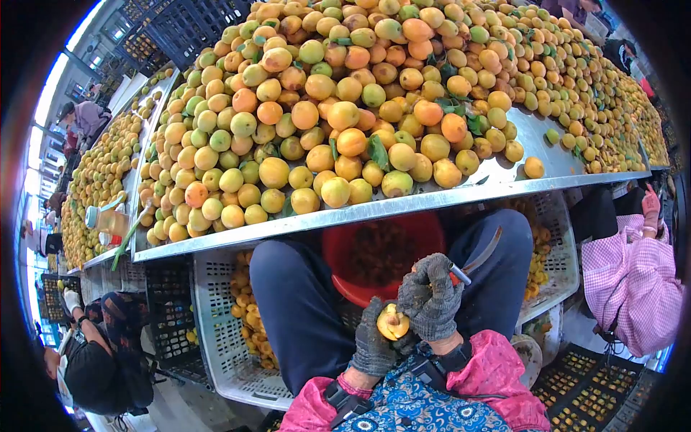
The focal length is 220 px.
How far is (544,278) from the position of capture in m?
0.567

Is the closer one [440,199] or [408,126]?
[440,199]

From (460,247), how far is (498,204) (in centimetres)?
37.0

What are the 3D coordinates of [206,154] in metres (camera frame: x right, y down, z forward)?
(-0.283, -0.145, 0.339)

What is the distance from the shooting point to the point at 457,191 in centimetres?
33.1

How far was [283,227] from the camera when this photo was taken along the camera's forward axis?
1.126ft

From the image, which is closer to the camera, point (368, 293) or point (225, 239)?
point (225, 239)

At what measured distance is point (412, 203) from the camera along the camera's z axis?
1.089 feet

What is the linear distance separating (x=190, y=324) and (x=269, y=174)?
0.936 metres

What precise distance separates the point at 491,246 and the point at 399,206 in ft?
0.513

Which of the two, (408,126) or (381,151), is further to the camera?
(408,126)

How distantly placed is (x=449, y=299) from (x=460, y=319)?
13.2 centimetres

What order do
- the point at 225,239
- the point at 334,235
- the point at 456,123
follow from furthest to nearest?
the point at 334,235 → the point at 225,239 → the point at 456,123

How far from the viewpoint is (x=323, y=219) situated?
341 millimetres

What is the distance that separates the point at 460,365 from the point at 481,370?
34 mm

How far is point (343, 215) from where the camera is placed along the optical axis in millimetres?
339

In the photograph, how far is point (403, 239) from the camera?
764 millimetres

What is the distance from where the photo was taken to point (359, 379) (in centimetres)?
28.5

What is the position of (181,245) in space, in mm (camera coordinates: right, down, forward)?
(-381, 35, 382)

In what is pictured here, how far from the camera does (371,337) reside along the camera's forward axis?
293 mm

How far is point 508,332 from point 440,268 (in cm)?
21.2

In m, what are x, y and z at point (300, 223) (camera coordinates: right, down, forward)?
(-0.084, -0.010, 0.343)

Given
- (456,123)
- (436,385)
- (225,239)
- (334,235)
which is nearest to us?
(436,385)
